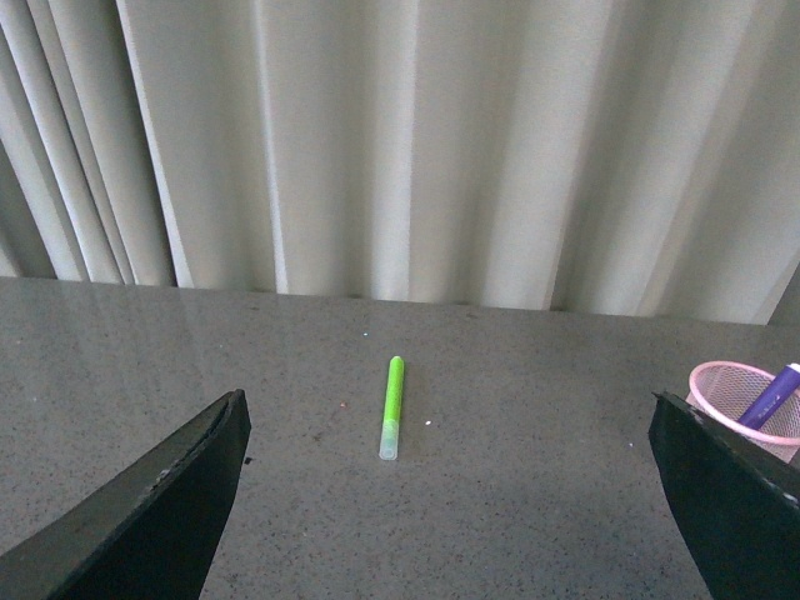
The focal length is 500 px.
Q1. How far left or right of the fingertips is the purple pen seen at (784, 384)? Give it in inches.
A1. It comes to 12 inches to the right.

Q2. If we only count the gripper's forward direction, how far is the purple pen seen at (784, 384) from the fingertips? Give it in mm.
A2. The purple pen seen at (784, 384) is 236 millimetres ahead.

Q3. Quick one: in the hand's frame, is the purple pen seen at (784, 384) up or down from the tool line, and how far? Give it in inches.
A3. In gripper coordinates, the vertical correction needed to align with the purple pen seen at (784, 384) is 7 inches down.

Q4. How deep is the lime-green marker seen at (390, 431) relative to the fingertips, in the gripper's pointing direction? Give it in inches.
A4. Approximately 10 inches.

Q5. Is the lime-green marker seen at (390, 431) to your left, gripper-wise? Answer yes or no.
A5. Yes.

